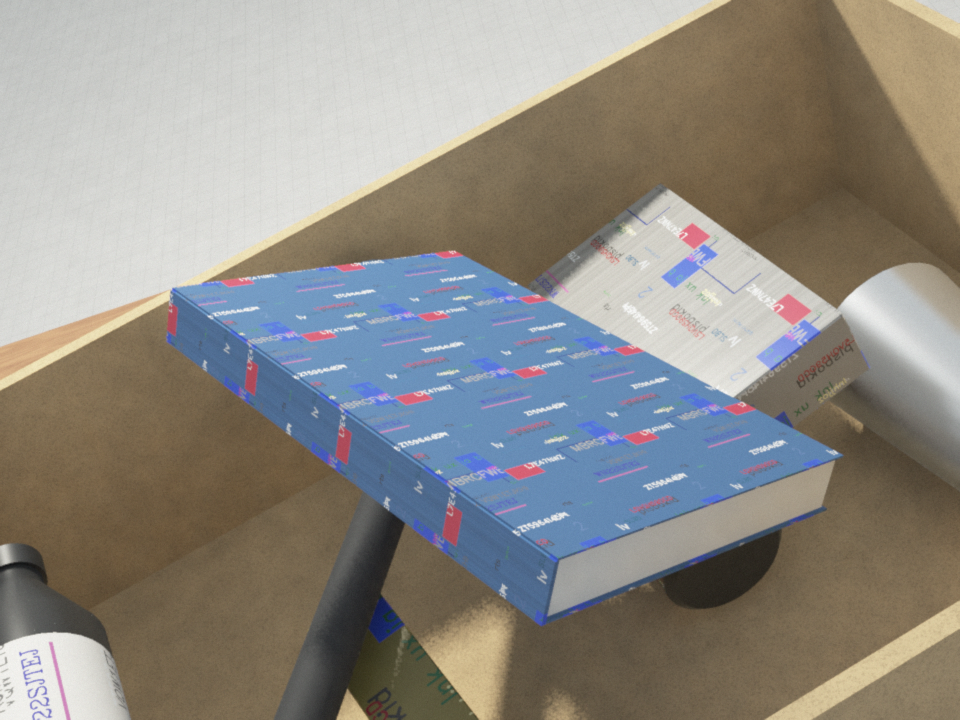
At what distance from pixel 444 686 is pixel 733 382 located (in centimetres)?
18.6

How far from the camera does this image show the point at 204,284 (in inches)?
23.19

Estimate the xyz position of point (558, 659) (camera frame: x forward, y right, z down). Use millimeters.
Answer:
(665, 40, 152)

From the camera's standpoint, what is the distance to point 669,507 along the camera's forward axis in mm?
467

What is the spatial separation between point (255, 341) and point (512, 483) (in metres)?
0.139

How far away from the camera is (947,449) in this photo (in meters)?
0.613

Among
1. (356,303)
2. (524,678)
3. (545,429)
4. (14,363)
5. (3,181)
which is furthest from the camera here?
(3,181)

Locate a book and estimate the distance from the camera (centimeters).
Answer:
(503, 423), 50.8 centimeters

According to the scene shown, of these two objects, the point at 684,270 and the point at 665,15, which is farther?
the point at 665,15

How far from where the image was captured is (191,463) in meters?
0.761

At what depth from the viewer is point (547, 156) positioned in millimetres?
744

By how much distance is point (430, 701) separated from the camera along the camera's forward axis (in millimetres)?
567

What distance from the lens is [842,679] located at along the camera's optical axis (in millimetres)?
427

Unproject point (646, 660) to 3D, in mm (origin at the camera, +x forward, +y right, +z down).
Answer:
(649, 82, 149)

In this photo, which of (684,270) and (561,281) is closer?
(684,270)

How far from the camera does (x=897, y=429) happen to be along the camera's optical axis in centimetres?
64.0

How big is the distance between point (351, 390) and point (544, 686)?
22.4 centimetres

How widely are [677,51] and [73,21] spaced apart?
333.4 centimetres
